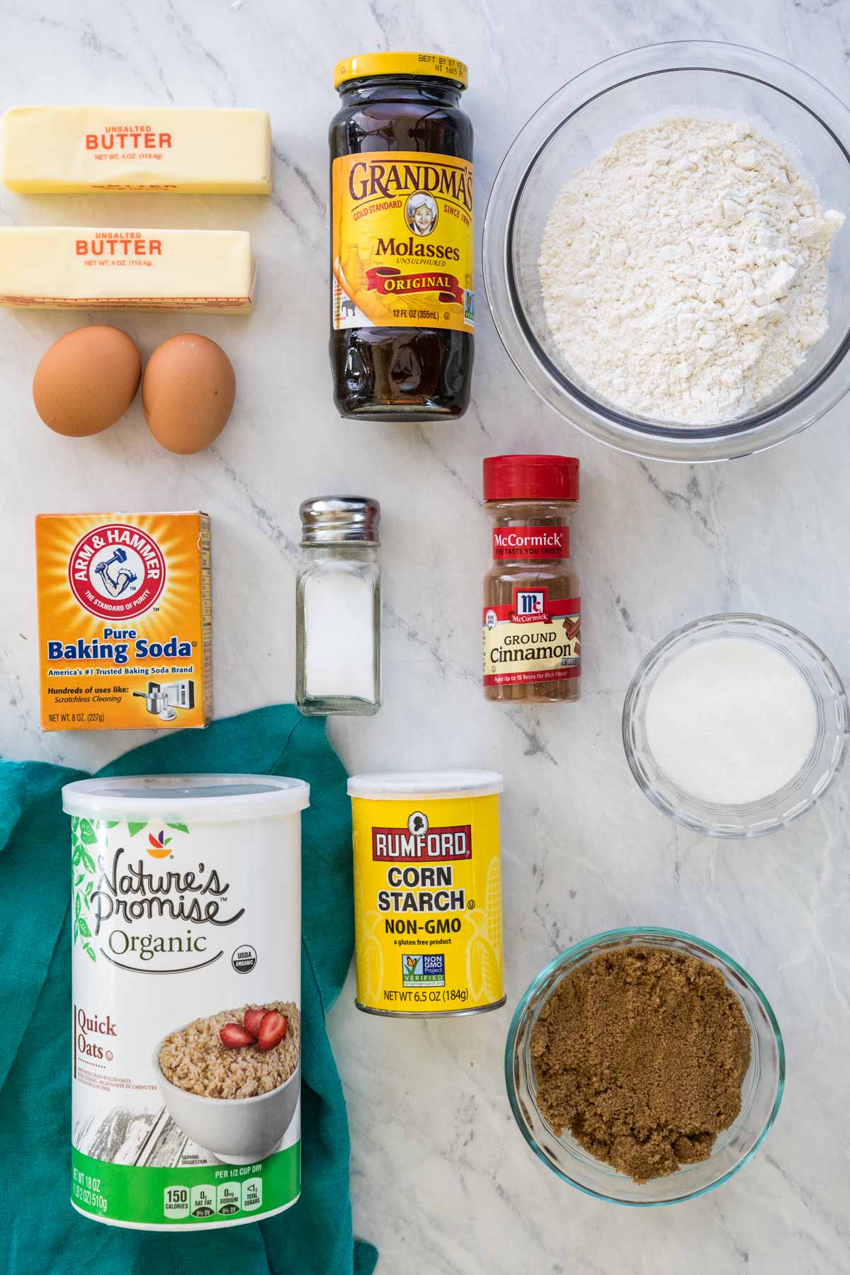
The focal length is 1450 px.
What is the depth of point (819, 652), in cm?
66.0
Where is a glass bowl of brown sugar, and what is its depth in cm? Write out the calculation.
Location: (645, 1060)
Endpoints: (518, 1006), (770, 1126)
Apparent span = √((770 − 518)² + (1126 − 1006)²) = 279 px
True span ≈ 12.2 cm
Depth = focal length × true span ÷ apparent span = 1450 × 12.2 ÷ 279 = 63.4 cm
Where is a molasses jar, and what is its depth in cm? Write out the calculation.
Location: (400, 239)
Endpoints: (403, 52), (403, 420)
Apparent span = 420 − 52 = 368 px
True span ≈ 15.9 cm
Depth = focal length × true span ÷ apparent span = 1450 × 15.9 ÷ 368 = 62.6 cm
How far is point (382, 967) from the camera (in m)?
0.623
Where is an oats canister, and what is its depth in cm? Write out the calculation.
Location: (185, 997)
Endpoints: (185, 1227), (189, 775)
Apparent span = √((189 − 185)² + (1227 − 775)²) = 452 px
True span ≈ 18.4 cm
Depth = focal length × true span ÷ apparent span = 1450 × 18.4 ÷ 452 = 59.0 cm
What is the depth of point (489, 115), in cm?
67.5
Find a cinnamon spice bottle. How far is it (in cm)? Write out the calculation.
Location: (530, 581)
Endpoints: (530, 457), (533, 701)
Apparent span = √((533 − 530)² + (701 − 457)²) = 244 px
True span ≈ 11.0 cm
Depth = focal length × true span ÷ apparent span = 1450 × 11.0 ÷ 244 = 65.4 cm
